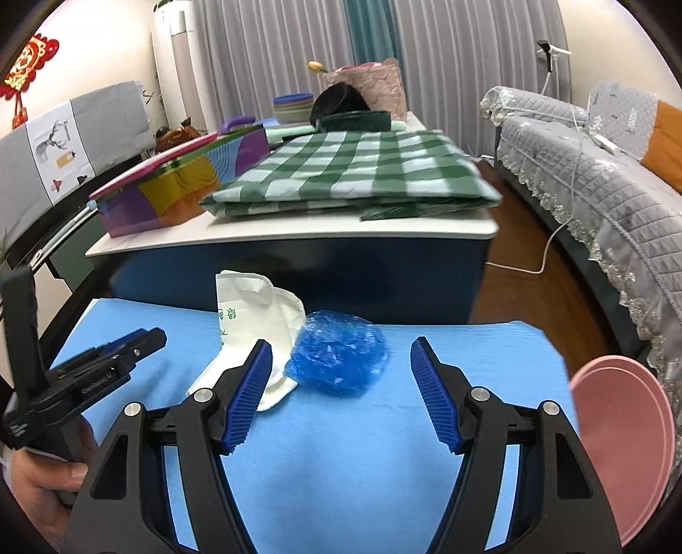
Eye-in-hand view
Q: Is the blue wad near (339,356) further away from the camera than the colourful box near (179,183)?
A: no
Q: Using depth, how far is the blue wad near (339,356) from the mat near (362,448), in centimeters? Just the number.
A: 7.1
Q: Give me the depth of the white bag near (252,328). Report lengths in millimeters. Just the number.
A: 235
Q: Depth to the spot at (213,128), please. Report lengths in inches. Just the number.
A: 61.7
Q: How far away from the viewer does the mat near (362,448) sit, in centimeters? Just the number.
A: 15.9
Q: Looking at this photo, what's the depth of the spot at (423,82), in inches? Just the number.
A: 55.6
